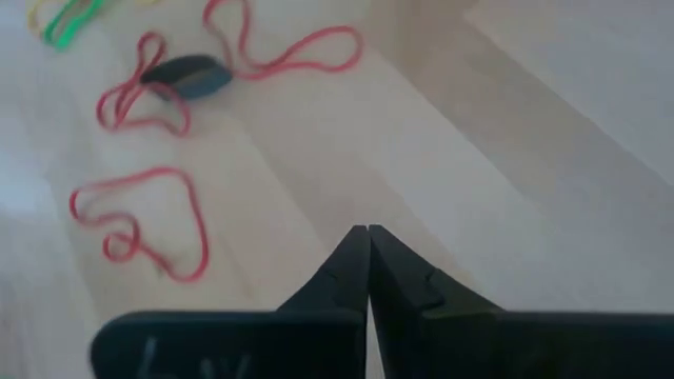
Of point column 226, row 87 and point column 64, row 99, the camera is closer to point column 226, row 87.
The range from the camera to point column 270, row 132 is 209 millimetres.
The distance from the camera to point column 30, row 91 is 281 millimetres.
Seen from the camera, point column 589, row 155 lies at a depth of 159 millimetres.
